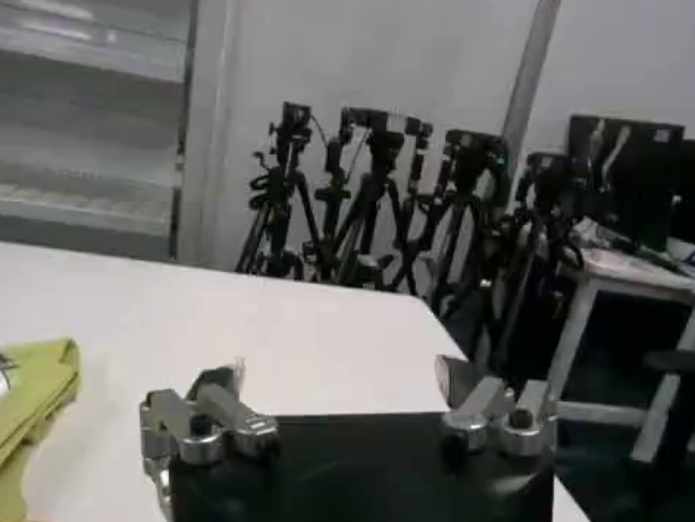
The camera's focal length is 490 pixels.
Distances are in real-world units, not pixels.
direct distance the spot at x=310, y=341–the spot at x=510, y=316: 1.0 metres
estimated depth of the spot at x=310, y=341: 0.6 metres
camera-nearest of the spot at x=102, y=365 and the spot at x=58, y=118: The spot at x=102, y=365
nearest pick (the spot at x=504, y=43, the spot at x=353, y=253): The spot at x=353, y=253
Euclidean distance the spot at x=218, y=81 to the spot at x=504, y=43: 1.0 metres
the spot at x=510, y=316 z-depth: 1.5 metres
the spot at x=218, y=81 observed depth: 1.5 metres
